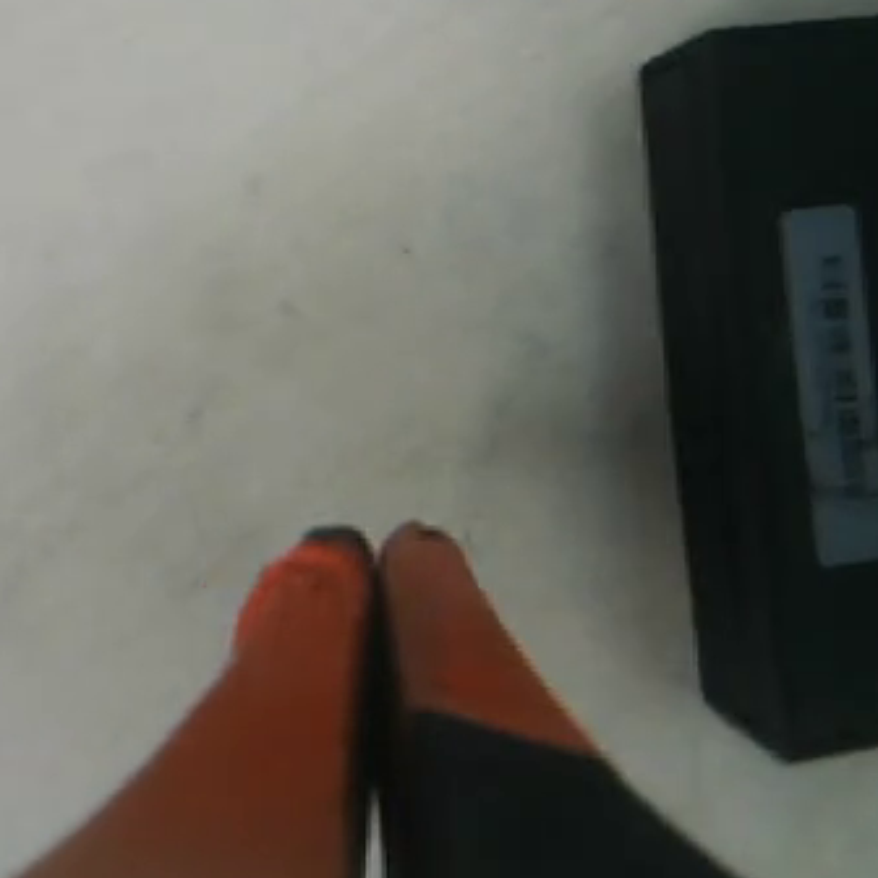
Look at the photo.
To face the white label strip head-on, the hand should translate 2.0 inches right and 0.5 inches up.
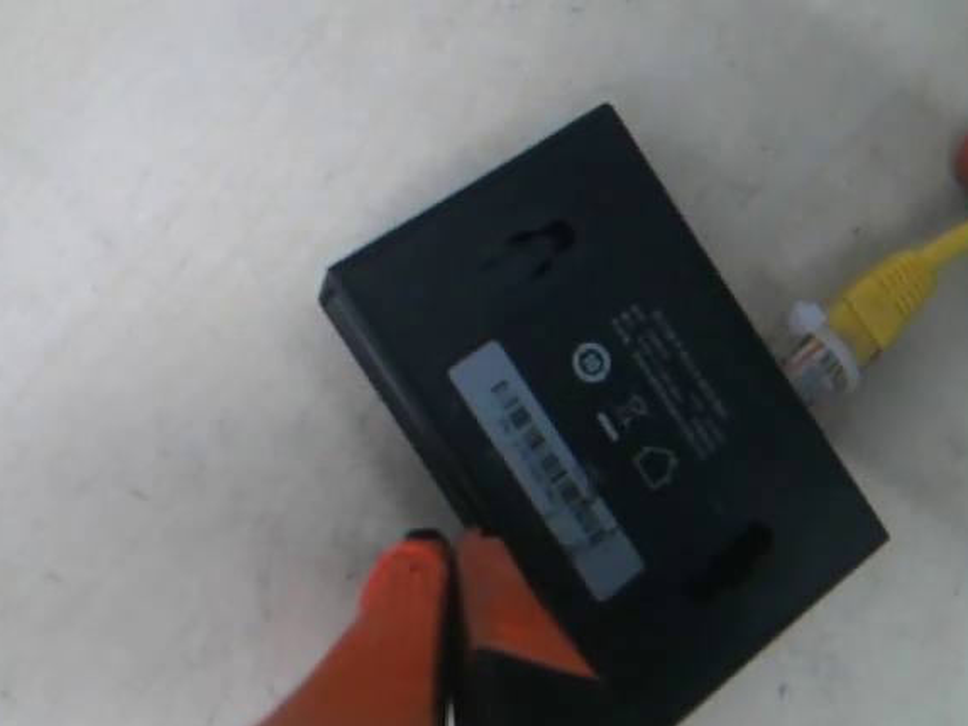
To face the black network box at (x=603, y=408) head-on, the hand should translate 0.8 inches right and 1.0 inches up.
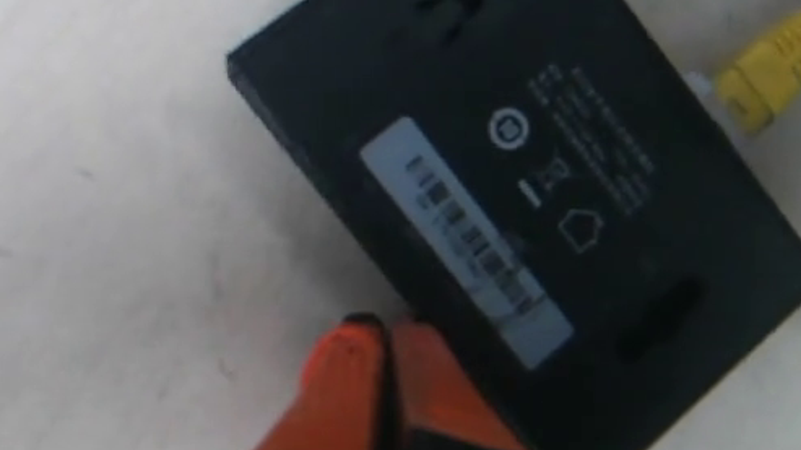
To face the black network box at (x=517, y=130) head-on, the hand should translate 0.7 inches right and 1.5 inches up.
